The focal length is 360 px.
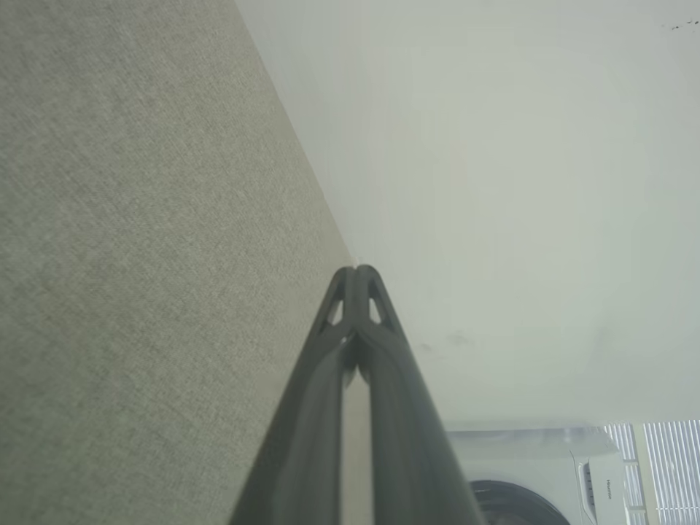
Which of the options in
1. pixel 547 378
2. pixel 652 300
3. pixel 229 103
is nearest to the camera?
pixel 229 103

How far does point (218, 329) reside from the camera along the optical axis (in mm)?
215

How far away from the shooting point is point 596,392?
3.265 feet

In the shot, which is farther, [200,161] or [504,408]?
[504,408]

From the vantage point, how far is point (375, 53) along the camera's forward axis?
0.515 metres

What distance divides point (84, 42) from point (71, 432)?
16.6 cm

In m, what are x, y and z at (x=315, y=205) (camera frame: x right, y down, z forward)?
(-0.036, -0.061, 0.381)

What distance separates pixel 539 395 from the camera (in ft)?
3.402

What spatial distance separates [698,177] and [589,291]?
11.75 inches

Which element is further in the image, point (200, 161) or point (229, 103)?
point (229, 103)

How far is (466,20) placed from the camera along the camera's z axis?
18.52 inches

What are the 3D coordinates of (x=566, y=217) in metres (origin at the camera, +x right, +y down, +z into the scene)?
(0.411, -0.086, 0.650)

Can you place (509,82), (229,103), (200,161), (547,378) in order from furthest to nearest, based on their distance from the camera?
(547,378) > (509,82) > (229,103) > (200,161)

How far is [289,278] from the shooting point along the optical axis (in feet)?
0.983

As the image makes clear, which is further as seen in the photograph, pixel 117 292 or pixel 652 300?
pixel 652 300

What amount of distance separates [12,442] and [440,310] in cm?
79.9

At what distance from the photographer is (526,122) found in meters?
0.549

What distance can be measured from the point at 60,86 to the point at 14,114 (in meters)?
0.026

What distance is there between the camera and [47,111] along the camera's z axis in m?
0.143

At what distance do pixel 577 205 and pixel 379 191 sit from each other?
36.7 cm

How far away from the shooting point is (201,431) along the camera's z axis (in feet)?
0.635

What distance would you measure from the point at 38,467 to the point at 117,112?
0.495 ft

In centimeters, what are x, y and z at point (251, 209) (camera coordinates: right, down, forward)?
(-7.2, -3.9, 26.6)
